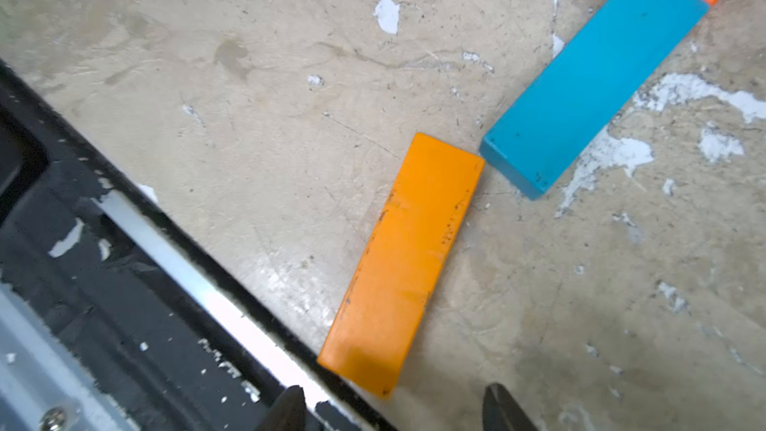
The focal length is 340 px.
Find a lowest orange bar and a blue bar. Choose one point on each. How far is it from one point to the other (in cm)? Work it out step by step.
Lowest orange bar: pixel (403, 261), depth ≈ 12.0 cm
Blue bar: pixel (594, 78), depth ≈ 12.2 cm
Offset in the image plane ≈ 9.3 cm
Depth offset = 12.2 − 12.0 = 0.2 cm
Distance = √(offset in the image plane² + depth offset²) = √(9.3² + 0.2²) = 9.3 cm
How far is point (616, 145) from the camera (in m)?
0.132
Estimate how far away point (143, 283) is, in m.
0.145
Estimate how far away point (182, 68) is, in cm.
16.0
